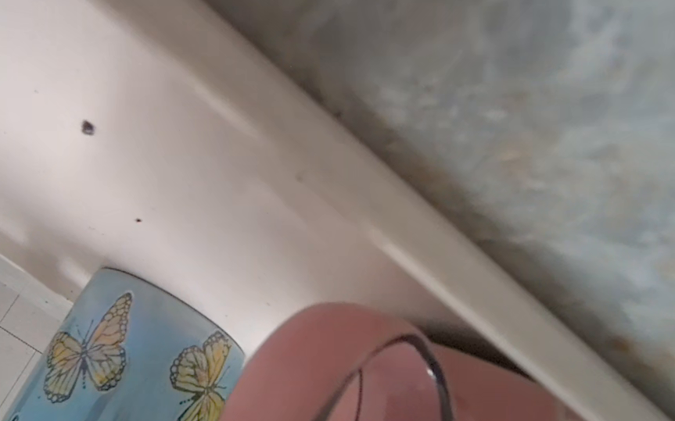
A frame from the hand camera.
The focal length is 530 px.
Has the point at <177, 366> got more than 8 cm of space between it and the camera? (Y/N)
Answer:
Y.
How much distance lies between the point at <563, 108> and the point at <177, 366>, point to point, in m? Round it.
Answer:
0.18 m.
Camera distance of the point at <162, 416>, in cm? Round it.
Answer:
20 cm.
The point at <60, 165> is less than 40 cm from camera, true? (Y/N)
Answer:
Y.
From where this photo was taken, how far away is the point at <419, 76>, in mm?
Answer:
70 mm.
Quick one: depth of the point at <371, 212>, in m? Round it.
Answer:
0.07 m.
